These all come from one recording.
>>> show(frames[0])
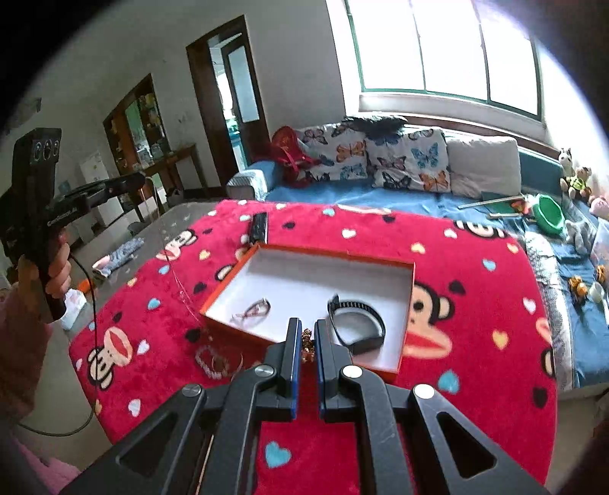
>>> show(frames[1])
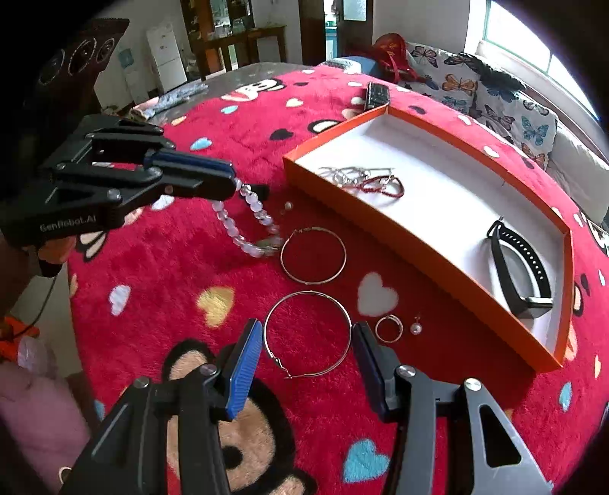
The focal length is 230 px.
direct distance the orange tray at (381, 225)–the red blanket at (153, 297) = 0.2 metres
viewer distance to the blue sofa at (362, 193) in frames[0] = 1.4 metres
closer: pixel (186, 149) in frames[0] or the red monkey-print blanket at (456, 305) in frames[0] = the red monkey-print blanket at (456, 305) in frames[0]
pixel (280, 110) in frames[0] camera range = 1.8 metres
